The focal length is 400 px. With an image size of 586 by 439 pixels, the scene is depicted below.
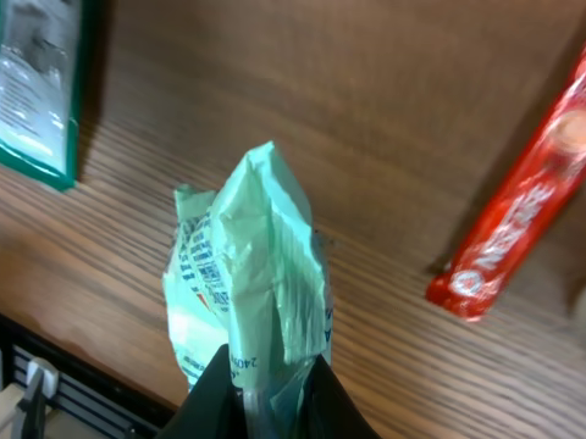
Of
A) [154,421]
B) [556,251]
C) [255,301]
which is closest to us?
[255,301]

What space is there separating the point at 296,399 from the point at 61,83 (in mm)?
226

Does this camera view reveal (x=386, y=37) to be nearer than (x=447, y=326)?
Yes

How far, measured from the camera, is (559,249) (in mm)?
198

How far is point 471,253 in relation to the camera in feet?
0.657

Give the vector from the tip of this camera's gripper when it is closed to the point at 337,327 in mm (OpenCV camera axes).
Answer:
(33, 34, 158)

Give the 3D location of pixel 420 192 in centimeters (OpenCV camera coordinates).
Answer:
(6.5, -1.4, 20.5)

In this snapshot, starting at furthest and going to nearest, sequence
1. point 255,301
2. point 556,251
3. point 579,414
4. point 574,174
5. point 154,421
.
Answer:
point 154,421 → point 579,414 → point 556,251 → point 574,174 → point 255,301

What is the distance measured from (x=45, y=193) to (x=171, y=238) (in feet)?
0.343

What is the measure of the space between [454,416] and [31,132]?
324 mm

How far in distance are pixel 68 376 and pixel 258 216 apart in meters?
0.345

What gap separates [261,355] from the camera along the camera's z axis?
7.1cm

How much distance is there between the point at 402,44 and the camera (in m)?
0.181

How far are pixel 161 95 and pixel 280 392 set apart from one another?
0.640 ft

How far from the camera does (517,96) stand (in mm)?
178

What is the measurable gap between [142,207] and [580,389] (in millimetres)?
278

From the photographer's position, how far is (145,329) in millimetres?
303

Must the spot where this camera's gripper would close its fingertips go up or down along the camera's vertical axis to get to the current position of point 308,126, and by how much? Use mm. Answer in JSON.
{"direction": "up", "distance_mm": 83}

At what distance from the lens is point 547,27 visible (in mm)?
165

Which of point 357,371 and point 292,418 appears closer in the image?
point 292,418

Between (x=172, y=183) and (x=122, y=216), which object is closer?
(x=172, y=183)

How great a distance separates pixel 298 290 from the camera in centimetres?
7.7

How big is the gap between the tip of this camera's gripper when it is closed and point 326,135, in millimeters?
138

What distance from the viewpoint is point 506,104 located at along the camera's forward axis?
180mm

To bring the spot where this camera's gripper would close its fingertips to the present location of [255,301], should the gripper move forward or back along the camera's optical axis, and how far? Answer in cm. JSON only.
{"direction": "back", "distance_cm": 2.2}

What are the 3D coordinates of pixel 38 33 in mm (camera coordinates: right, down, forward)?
(-143, -104, 212)

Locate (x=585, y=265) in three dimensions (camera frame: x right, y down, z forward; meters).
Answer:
(0.141, 0.022, 0.198)
